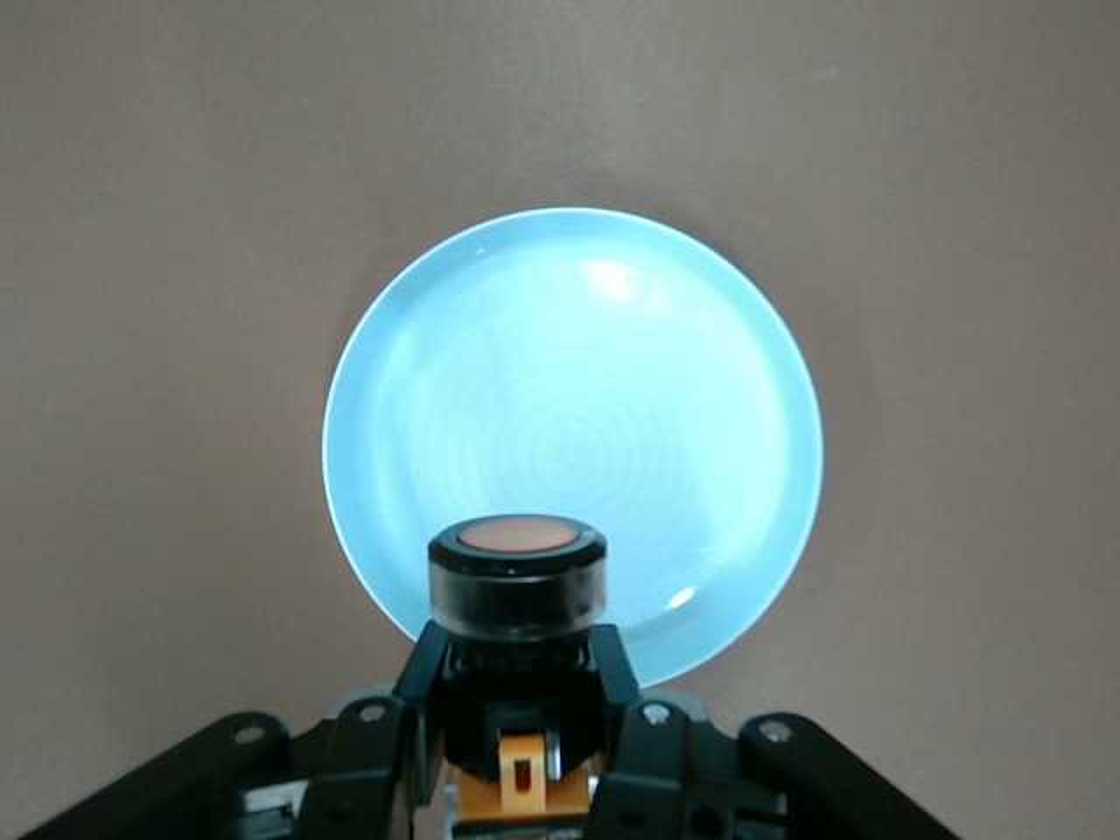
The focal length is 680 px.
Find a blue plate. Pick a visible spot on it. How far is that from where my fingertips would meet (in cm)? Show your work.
Where the fingertips would meet: pixel (522, 684), depth ≈ 16.4 cm
Blue plate: pixel (573, 363), depth ≈ 26.2 cm
Forward = object depth - fingertip depth = 26.2 - 16.4 = 9.8 cm
Right of the fingertips ≈ 1.3 cm
Down from the fingertips ≈ -8.7 cm
Distance = √(forward² + right² + down²) = √(9.8² + 1.3² + (-8.7)²) = 13.2 cm
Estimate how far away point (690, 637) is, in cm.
26.8
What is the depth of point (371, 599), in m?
0.283
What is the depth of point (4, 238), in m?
0.264
